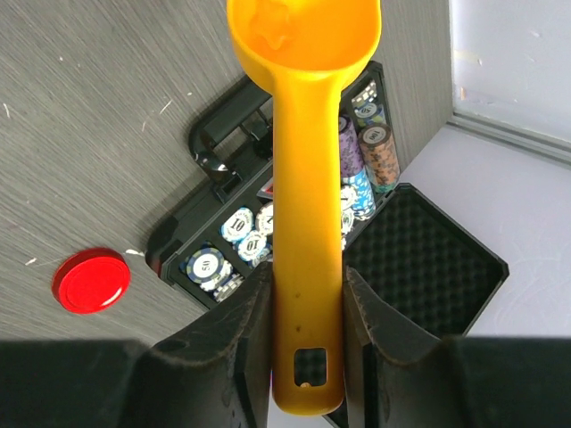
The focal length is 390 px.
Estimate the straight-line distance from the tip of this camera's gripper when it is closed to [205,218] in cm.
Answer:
24.1

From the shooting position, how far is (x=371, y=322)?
0.091m

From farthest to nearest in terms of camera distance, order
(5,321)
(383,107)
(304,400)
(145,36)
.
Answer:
1. (383,107)
2. (5,321)
3. (145,36)
4. (304,400)

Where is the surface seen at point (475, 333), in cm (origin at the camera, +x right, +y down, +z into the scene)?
(3.7, 2.3, 7.2)

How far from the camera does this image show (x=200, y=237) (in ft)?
1.226

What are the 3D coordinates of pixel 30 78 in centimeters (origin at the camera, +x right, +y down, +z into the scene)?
(-17.5, -9.4, 27.9)

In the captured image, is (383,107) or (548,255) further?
(548,255)

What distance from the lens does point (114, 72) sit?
0.312 meters

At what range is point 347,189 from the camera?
1.578ft

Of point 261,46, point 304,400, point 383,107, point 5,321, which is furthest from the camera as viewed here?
point 383,107

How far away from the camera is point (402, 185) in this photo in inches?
22.98

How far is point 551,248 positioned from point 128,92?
1.979 feet

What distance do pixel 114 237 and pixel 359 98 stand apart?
0.293 m

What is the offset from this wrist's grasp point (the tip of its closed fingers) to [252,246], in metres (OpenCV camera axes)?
(-0.044, 0.017, 0.292)

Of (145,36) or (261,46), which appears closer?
(261,46)

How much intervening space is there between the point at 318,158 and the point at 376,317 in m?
0.057

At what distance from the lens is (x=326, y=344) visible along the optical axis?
115mm

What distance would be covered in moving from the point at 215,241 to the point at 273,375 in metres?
0.285

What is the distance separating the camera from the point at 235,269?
0.416 ft

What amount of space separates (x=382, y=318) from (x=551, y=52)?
2.068ft

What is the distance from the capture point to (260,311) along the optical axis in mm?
99

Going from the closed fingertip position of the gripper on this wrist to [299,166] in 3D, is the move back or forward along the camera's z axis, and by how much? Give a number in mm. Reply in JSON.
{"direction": "back", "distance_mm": 21}

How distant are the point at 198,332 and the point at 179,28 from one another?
31.0 centimetres

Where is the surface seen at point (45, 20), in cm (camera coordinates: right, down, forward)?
(-16.0, -13.0, 27.1)

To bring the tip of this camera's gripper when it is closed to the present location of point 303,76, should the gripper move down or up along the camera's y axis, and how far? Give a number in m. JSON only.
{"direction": "up", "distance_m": 0.067}

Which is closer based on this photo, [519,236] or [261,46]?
[261,46]

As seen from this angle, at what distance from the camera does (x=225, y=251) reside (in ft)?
1.335
